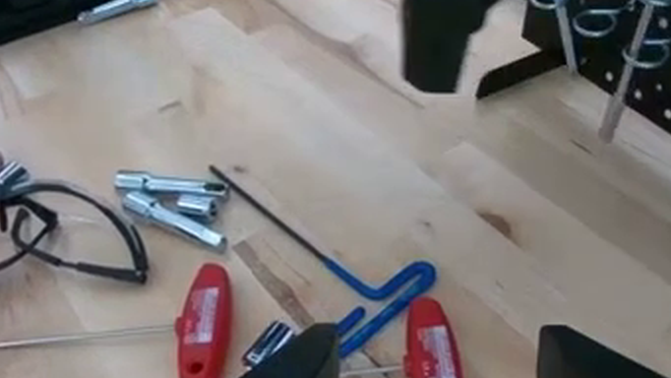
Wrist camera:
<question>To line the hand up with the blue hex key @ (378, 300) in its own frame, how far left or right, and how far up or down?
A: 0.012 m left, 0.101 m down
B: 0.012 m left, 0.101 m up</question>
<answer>A</answer>
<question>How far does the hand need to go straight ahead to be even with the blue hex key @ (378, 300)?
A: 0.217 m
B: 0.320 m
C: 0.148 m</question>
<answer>A</answer>
